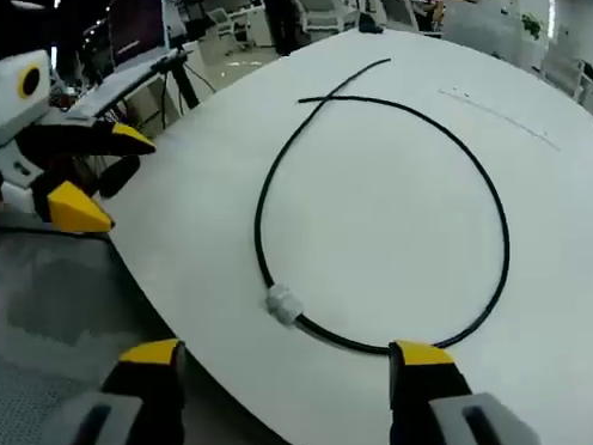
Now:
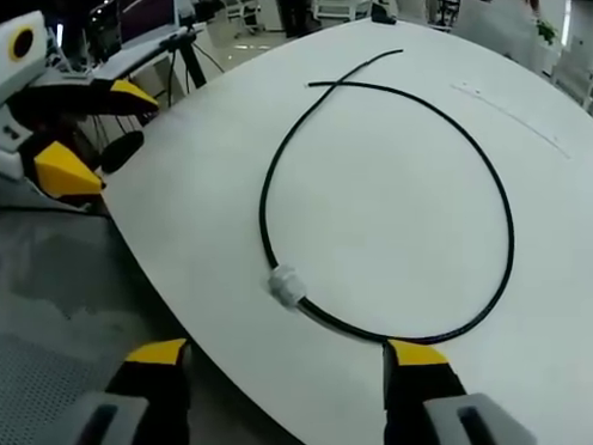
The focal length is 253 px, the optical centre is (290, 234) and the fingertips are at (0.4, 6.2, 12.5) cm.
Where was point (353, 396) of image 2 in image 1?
[353, 407]
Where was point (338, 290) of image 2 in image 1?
[334, 302]
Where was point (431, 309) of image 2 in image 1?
[427, 315]
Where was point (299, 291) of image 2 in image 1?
[296, 309]
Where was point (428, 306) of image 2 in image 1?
[425, 315]
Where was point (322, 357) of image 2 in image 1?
[320, 371]
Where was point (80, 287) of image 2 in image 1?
[82, 310]
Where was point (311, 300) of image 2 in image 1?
[308, 317]
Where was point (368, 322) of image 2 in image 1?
[364, 335]
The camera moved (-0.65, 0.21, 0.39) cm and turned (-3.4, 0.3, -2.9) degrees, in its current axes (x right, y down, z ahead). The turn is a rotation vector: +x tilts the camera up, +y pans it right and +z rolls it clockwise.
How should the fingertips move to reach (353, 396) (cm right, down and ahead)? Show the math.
In image 1: (353, 407)
Lens distortion: large, but it has little effect on this depth
With the camera's turn undone = (353, 407) rotated by (3.4, -0.3, 2.9) degrees = (341, 388)
Disparity in x = 341 − 353 = -12 px
Pixels from centre = 341 − 290 = 51 px
Depth = (focal length × move right − pixels from centre × move ahead) / disparity = (253 × (-0.65) − 51 × 0.39) / (-12) = (-164.45 − 19.89) / (-12) = -184.34 / (-12) = 15.4 cm
Right of the camera ≈ 4.6 cm
Down from the camera ≈ 11.9 cm
Offset = (right, down, depth) − fingertips = (4.6, 11.9, 15.4) − (0.4, 6.2, 12.5) = (4.2, 5.7, 2.9) cm
Is that point where the fingertips would close? no
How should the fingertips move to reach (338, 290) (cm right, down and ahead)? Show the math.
In image 1: (334, 302)
Lens distortion: small
With the camera's turn undone = (334, 302) rotated by (3.4, -0.3, 2.9) degrees = (329, 288)
Disparity in x = 329 − 338 = -9 px, too small to triangulate
Estimated depth ≈ 20.1 cm
Right of the camera ≈ 4.0 cm
Down from the camera ≈ 4.5 cm
Offset = (right, down, depth) − fingertips = (4.0, 4.5, 20.1) − (0.4, 6.2, 12.5) = (3.6, -1.7, 7.6) cm
Is that point where the fingertips would close? no
